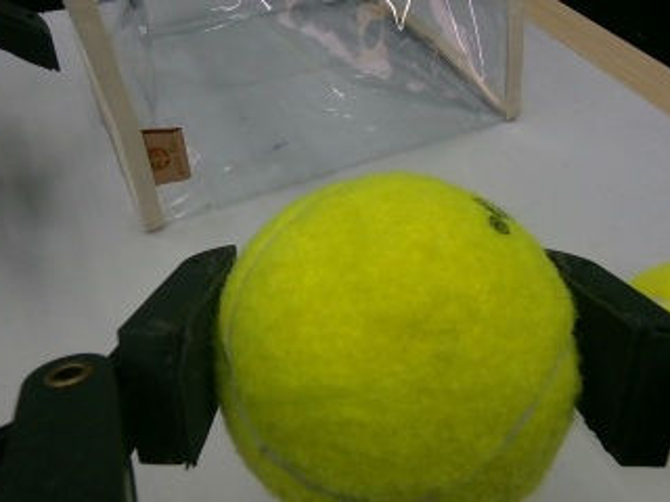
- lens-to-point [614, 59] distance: 39.9cm
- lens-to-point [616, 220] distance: 25.6cm
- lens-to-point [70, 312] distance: 21.5cm
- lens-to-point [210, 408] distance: 8.0cm
